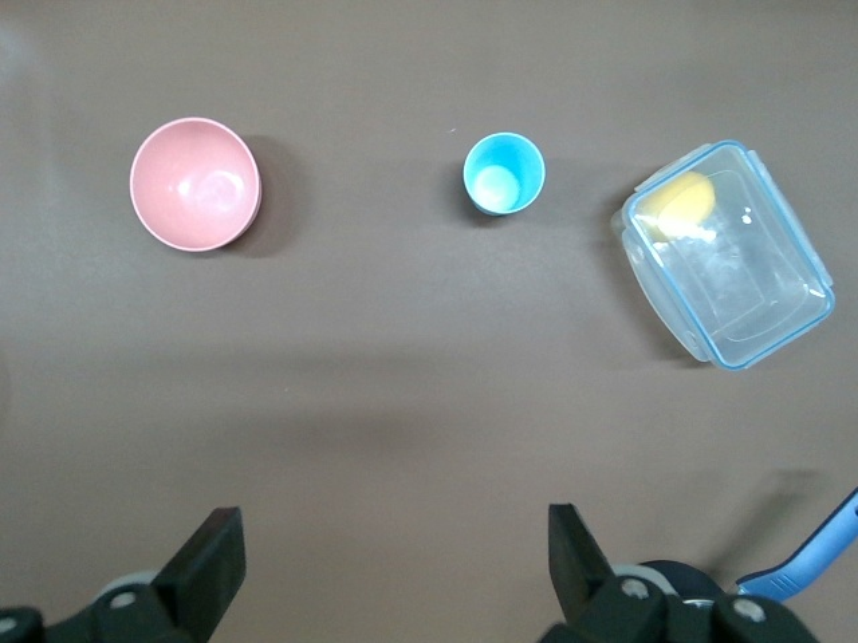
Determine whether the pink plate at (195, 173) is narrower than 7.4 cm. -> no
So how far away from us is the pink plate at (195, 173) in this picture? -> approx. 568 mm
